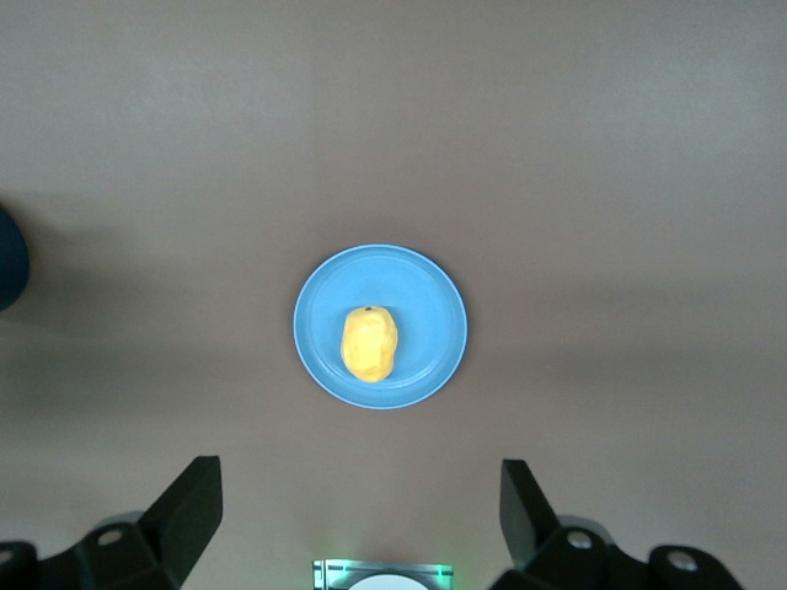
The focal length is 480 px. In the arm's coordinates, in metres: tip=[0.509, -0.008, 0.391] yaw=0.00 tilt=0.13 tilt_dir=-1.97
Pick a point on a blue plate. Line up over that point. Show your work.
Blue plate: pixel (386, 275)
Where the gripper would land: (401, 268)
Error right in the picture ~ -0.017 m
Error up in the picture ~ -0.009 m
Picture right, in the arm's axes = (cos(yaw), sin(yaw)) = (cos(0.00), sin(0.00)) = (1.000, 0.000)
Picture up, in the arm's axes = (-sin(yaw), cos(yaw)) = (0.000, 1.000)
Move = error right * picture right + error up * picture up = -0.017 * (1.000, 0.000) + (-0.009) * (0.000, 1.000) = (-0.017, -0.009) m
New position = tip + move = (0.509, -0.008) + (-0.017, -0.009) = (0.492, -0.017) m
Distance to move = sqrt((-0.017)**2 + (-0.009)**2) = 0.019 m
Already lined up (within 0.02 m)? 0.019 < 0.02, so yes
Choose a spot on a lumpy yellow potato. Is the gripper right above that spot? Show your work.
Lumpy yellow potato: pixel (370, 338)
Where the gripper would land: (401, 268)
Error right in the picture ~ -0.032 m
Error up in the picture ~ -0.068 m
Picture right, in the arm's axes = (cos(yaw), sin(yaw)) = (cos(0.00), sin(0.00)) = (1.000, 0.000)
Picture up, in the arm's axes = (-sin(yaw), cos(yaw)) = (0.000, 1.000)
Move = error right * picture right + error up * picture up = -0.032 * (1.000, 0.000) + (-0.068) * (0.000, 1.000) = (-0.032, -0.068) m
New position = tip + move = (0.509, -0.008) + (-0.032, -0.068) = (0.477, -0.076) m
Distance to move = sqrt((-0.032)**2 + (-0.068)**2) = 0.075 m
Lined up (within 0.02 m)? 0.075 >= 0.02, so no
